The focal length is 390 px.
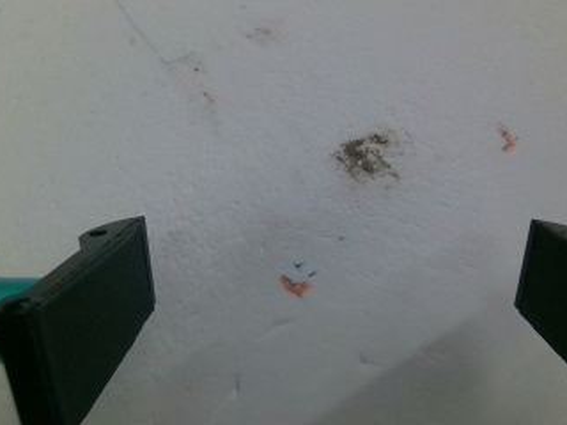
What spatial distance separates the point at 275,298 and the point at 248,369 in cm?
2.2

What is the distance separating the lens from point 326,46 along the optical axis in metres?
0.167

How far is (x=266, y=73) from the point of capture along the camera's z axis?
0.521 ft

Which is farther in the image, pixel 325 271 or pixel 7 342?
pixel 325 271

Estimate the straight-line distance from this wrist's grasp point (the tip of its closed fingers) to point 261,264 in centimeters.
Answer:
2.4

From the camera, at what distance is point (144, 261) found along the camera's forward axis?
8.9 cm

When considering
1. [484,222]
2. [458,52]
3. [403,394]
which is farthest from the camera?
[458,52]

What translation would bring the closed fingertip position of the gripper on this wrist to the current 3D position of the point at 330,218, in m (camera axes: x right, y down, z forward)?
(0.003, -0.005, 0.017)

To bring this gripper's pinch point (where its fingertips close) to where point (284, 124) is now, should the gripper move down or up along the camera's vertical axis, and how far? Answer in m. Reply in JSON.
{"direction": "up", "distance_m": 0.041}

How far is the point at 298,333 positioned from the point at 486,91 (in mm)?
126

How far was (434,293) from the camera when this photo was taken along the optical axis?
0.120 metres

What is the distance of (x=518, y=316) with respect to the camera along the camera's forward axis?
0.117 meters

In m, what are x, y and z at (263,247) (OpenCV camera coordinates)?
(-0.006, 0.011, 0.125)

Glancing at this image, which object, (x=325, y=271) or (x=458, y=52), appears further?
(x=458, y=52)

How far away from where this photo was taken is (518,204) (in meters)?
0.135

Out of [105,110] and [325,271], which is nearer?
[325,271]

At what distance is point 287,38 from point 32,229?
0.124 metres

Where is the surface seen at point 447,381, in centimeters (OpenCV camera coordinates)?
(4.7, 4.9, 10.9)

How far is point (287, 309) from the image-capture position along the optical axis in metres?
0.117

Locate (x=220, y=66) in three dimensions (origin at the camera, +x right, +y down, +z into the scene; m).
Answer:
(-0.026, -0.060, 0.160)

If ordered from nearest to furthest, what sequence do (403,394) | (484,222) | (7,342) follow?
1. (7,342)
2. (403,394)
3. (484,222)

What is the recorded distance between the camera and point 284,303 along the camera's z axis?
0.386 feet

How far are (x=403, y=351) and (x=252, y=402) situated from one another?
0.046 m

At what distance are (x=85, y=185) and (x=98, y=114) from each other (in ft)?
0.102

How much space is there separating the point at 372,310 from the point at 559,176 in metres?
0.091

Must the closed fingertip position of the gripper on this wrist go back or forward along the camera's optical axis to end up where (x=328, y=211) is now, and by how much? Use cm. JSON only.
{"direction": "forward", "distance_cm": 1.8}

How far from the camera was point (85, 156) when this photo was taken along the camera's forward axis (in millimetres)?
139
